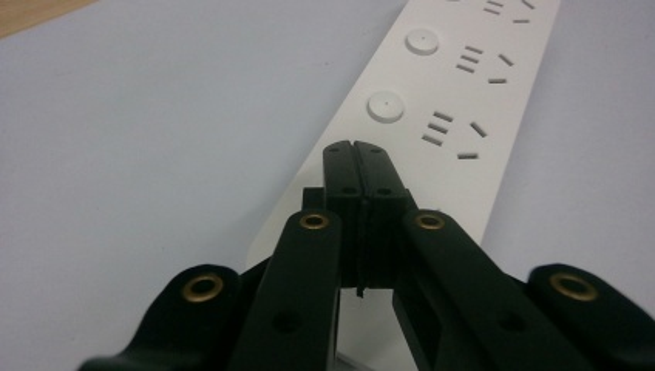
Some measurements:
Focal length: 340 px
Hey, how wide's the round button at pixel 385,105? 0.015 meters
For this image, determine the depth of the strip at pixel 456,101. 0.138 meters
